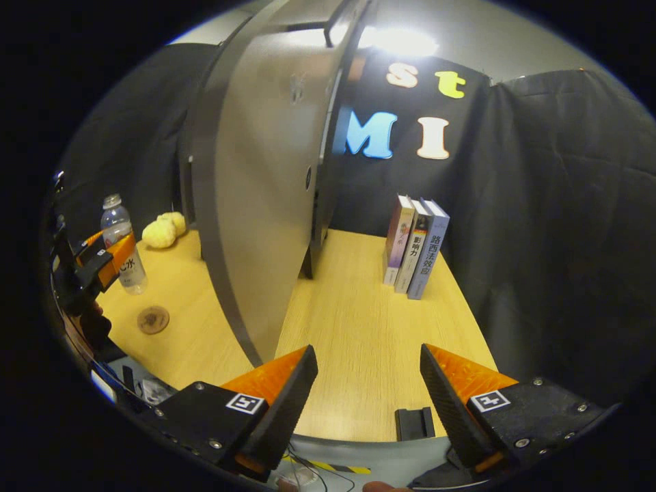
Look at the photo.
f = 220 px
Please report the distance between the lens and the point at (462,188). Roughly 853 millimeters from the viewpoint.
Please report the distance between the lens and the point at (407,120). Roughly 851 millimeters from the viewpoint.
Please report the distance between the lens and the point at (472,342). Roughly 346 millimeters from the viewpoint.
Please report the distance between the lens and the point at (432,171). Roughly 892 millimeters from the viewpoint.
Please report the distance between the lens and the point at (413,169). Roughly 904 millimeters from the viewpoint.
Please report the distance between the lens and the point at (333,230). Roughly 774 millimeters from the viewpoint.
